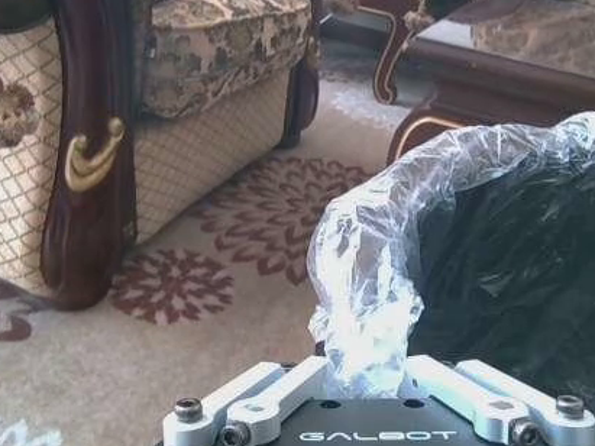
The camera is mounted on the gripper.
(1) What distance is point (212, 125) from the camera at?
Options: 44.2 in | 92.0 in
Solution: 44.2 in
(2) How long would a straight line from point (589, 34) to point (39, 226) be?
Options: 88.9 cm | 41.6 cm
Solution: 88.9 cm
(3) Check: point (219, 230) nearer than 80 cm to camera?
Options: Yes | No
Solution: No
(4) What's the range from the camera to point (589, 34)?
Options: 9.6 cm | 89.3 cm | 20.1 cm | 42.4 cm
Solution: 89.3 cm
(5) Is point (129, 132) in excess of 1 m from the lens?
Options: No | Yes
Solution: No
